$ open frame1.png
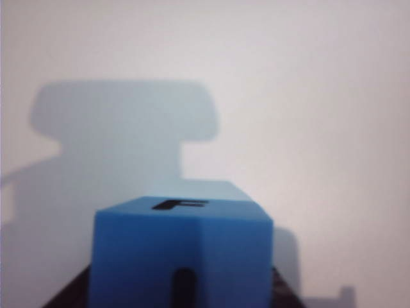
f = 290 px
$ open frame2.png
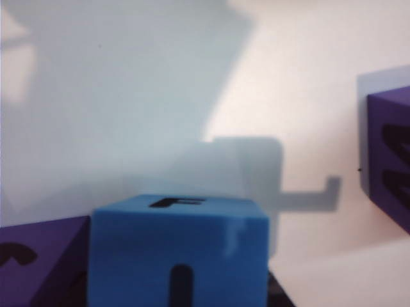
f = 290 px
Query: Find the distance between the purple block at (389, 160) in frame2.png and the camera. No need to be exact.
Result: 11 cm
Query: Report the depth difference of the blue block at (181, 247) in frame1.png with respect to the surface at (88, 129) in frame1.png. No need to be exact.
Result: -6 cm
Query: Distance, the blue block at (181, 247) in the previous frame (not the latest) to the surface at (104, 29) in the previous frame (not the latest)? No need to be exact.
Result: 11 cm
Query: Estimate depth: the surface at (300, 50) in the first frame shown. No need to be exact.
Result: 13 cm
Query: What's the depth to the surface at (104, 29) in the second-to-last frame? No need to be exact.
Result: 14 cm
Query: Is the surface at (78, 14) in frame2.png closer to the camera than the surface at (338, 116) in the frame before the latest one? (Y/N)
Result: Y
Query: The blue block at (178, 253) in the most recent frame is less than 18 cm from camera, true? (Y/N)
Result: Y
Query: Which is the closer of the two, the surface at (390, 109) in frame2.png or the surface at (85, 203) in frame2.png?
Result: the surface at (390, 109) in frame2.png
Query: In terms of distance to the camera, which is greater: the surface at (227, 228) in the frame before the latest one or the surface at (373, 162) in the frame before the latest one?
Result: the surface at (373, 162) in the frame before the latest one
